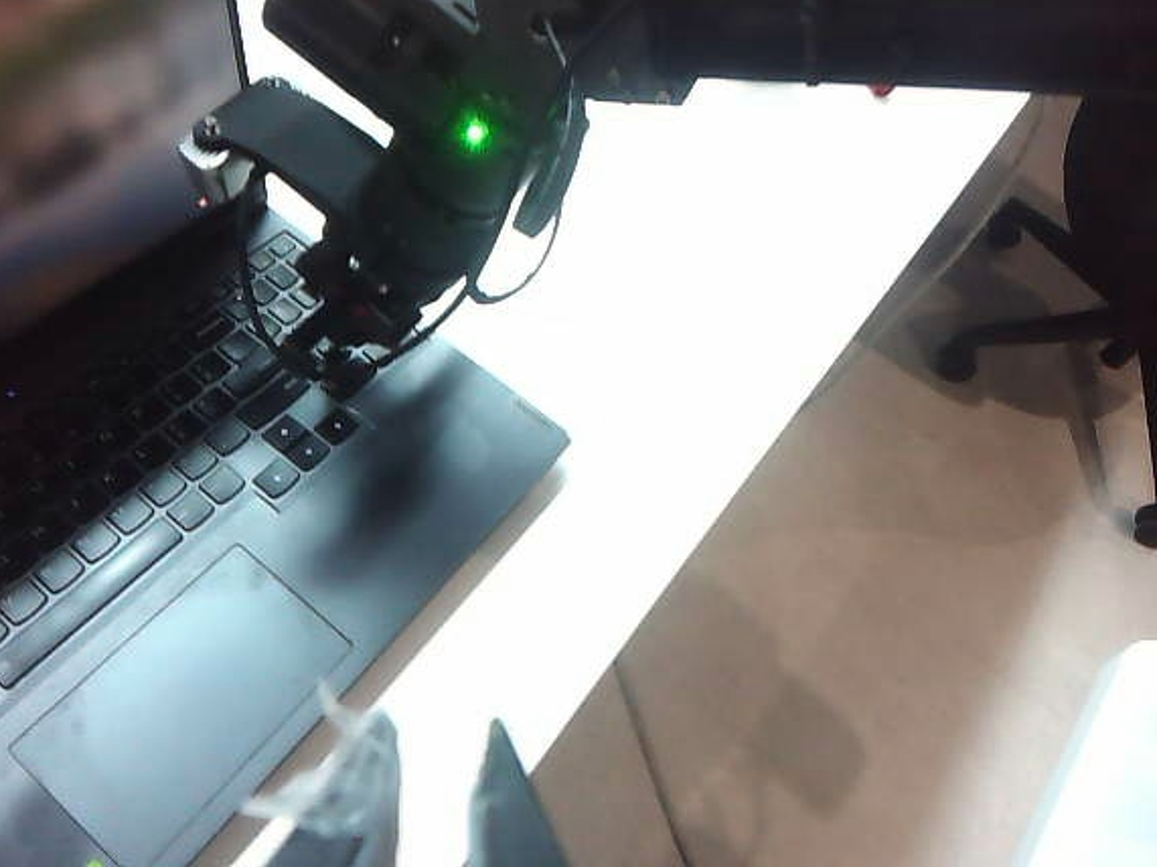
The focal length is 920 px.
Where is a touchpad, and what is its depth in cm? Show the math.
Location: (185, 705)
Endpoints: (125, 644), (244, 763)
Apparent size = sqrt((244 - 125)^2 + (763 - 644)^2) = 168 px
Physical size ≈ 7.4 cm
Distance = focal length * physical size / apparent size = 920 * 7.4 / 168 = 40.5 cm
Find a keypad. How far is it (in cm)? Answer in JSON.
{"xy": [296, 412], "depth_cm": 48.1}
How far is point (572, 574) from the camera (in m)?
0.479
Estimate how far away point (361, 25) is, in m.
0.320
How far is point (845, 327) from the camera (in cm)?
60.7
